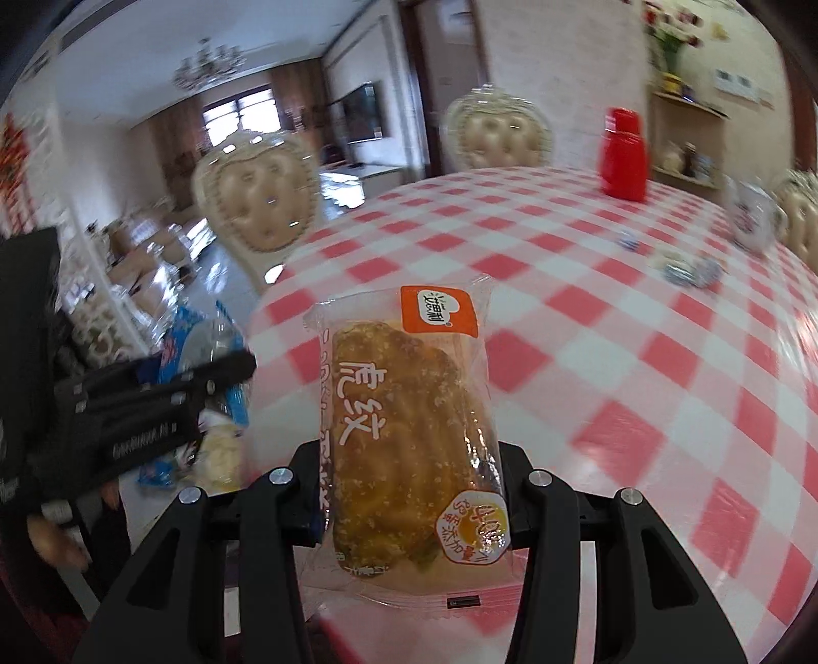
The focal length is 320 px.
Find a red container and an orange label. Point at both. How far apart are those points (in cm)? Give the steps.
Red container: pixel (623, 164), depth ≈ 52.8 cm
Orange label: pixel (427, 307), depth ≈ 10.8 cm
Gap in the image plane ≈ 63.6 cm
Depth gap = 52.8 - 10.8 = 42.0 cm
Distance = √(gap in the image plane² + depth gap²) = √(63.6² + 42.0²) = 76.2 cm
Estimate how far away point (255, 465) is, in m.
0.193
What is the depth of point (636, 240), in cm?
39.7
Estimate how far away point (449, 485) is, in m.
0.073
